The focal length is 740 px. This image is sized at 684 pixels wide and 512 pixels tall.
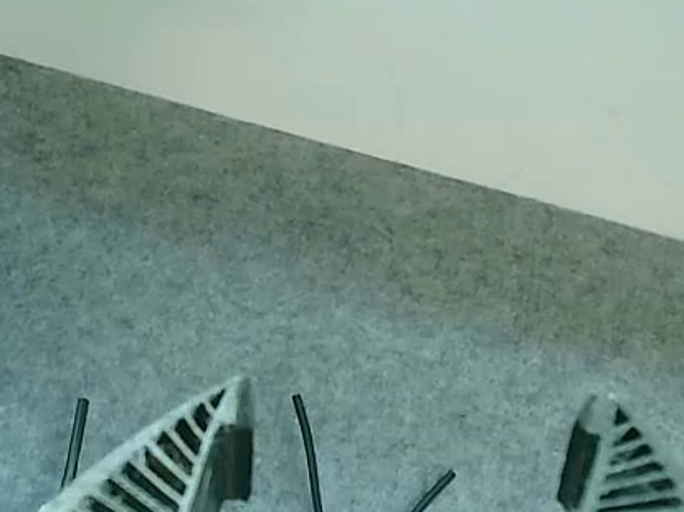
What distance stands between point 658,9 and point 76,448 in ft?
1.123

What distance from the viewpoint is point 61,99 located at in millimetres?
465

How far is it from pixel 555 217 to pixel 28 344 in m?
0.315

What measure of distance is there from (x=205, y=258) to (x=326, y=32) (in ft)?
0.462

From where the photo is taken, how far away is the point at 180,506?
9.8cm

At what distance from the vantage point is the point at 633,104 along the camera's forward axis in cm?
40.0

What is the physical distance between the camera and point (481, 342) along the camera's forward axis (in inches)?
16.33

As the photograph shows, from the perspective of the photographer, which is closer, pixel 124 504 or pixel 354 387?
pixel 124 504

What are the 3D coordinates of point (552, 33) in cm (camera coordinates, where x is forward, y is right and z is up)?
(37.6, 10.4, 11.0)

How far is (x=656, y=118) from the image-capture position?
1.324ft

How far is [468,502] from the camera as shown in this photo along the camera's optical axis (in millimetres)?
369

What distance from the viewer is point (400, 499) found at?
0.365 meters

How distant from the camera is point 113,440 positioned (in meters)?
0.360

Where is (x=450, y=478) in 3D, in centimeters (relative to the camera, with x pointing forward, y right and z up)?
(37.3, 5.4, -11.1)

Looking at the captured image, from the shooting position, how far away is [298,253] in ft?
1.403

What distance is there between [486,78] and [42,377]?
0.917 feet

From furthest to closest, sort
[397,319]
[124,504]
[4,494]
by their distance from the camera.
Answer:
1. [397,319]
2. [4,494]
3. [124,504]

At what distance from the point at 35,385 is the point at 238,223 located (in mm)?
142

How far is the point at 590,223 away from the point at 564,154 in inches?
2.26

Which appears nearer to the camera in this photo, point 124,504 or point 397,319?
point 124,504

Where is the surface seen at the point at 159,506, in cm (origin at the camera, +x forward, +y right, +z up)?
(9.6, -2.4, -3.3)

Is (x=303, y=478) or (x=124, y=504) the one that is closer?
(x=124, y=504)

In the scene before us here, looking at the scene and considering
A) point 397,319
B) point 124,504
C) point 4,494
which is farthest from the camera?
point 397,319
